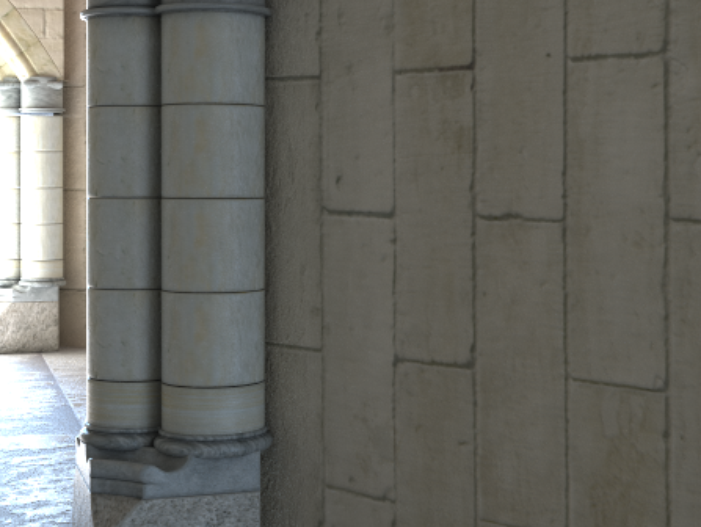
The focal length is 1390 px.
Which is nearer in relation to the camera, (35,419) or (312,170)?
(312,170)

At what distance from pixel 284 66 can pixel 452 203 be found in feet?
2.17

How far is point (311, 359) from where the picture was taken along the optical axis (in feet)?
11.5

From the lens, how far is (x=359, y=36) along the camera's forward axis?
334cm

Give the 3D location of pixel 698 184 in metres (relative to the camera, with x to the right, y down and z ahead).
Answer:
(0.69, -0.16, 2.70)

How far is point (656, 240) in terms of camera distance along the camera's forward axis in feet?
9.10

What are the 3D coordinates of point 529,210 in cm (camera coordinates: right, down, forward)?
(39, -11, 300)

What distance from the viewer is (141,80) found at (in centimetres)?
352

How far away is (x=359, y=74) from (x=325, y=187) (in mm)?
299

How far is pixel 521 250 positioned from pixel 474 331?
231 millimetres

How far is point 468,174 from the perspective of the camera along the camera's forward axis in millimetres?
3119

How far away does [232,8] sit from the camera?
134 inches

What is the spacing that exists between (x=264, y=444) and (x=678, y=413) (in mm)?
1165

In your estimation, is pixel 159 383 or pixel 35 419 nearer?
pixel 159 383

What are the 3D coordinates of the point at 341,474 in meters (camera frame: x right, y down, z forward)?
(-0.02, 0.52, 3.45)

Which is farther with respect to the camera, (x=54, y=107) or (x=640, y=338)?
(x=54, y=107)

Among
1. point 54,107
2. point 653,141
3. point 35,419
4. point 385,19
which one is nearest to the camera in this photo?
point 653,141

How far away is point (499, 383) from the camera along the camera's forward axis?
3080mm

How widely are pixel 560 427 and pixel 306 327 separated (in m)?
0.81

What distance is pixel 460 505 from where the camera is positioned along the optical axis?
10.4ft

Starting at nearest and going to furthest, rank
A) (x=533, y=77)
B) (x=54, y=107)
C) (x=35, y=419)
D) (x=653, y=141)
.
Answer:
(x=653, y=141), (x=533, y=77), (x=35, y=419), (x=54, y=107)

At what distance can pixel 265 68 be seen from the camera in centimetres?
359

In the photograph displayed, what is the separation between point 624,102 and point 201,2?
1.13m
